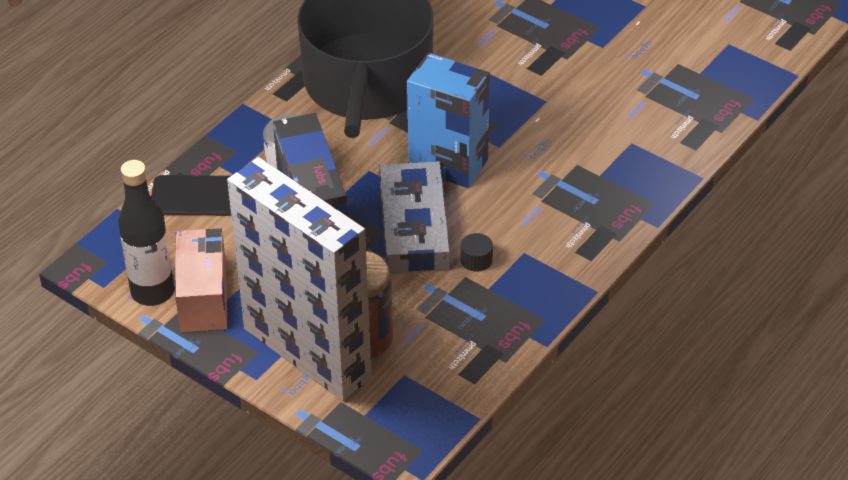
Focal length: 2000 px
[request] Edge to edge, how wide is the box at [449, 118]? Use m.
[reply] approx. 0.1 m
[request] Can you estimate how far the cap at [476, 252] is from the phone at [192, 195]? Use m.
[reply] approx. 0.4 m
